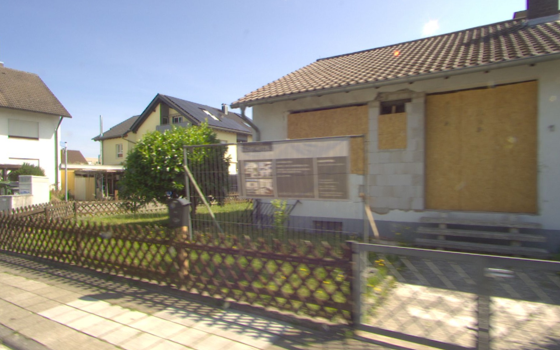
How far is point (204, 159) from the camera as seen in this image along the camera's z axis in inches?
328

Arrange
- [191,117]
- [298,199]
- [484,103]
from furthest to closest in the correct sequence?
[191,117] > [484,103] > [298,199]

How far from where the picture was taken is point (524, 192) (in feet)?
21.8

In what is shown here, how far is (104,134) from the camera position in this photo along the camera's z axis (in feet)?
142

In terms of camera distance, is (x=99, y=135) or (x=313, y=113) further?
(x=99, y=135)

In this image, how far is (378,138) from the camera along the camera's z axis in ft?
25.7

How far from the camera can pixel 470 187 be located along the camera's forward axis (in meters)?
7.14

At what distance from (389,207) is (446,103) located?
2498mm

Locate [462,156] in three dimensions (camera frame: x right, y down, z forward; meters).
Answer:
(3.89, -0.38, 7.24)

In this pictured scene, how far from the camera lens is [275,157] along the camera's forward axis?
17.8 ft

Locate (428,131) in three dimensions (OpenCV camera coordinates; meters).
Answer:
(3.33, -0.93, 7.61)

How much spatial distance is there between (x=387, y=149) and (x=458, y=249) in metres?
2.64

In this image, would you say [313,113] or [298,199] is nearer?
[298,199]

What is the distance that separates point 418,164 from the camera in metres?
7.41

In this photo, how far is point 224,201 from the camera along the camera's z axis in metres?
9.34

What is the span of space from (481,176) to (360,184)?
8.18 ft

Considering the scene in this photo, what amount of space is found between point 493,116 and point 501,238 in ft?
8.18

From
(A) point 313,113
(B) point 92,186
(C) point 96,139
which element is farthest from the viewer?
(C) point 96,139

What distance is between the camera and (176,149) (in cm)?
828

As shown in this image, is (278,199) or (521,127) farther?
(521,127)

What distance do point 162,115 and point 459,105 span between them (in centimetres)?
3604

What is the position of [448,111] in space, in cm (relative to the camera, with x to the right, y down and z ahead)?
(365, -131, 737)

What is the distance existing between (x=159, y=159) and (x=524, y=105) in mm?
7786
